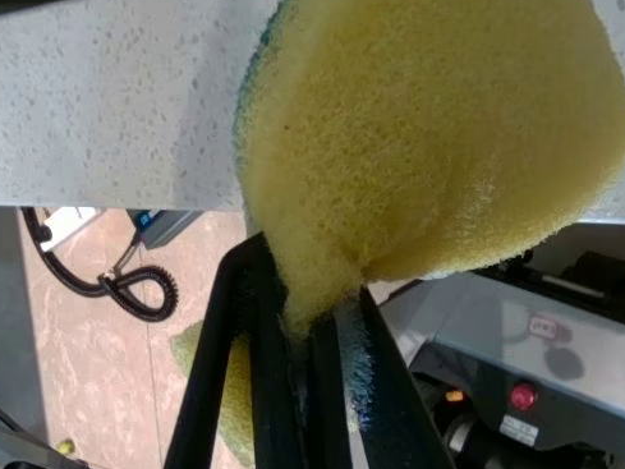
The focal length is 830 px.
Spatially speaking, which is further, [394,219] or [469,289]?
[469,289]

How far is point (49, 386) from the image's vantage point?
77.56 inches

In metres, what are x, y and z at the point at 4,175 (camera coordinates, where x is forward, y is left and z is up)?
(0.442, 0.171, 0.033)

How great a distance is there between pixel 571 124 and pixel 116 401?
71.27 inches

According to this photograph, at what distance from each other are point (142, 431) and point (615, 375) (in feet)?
3.836

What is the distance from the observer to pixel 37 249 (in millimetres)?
1847

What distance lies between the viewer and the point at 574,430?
94.8 cm

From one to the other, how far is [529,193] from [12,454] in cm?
46.8

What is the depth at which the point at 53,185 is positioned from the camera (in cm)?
42.0

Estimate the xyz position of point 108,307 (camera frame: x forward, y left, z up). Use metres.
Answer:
(1.789, 0.459, -0.163)

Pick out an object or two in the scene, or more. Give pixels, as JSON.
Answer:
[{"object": "yellow sponge", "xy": [426, 93]}]

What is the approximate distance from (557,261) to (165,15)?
0.913 metres

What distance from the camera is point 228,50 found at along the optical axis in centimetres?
33.8

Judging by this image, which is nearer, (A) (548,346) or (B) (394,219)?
(B) (394,219)

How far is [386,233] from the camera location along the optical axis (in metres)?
0.123

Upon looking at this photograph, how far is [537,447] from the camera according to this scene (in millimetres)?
974

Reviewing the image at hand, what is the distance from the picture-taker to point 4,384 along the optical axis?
2.081 metres
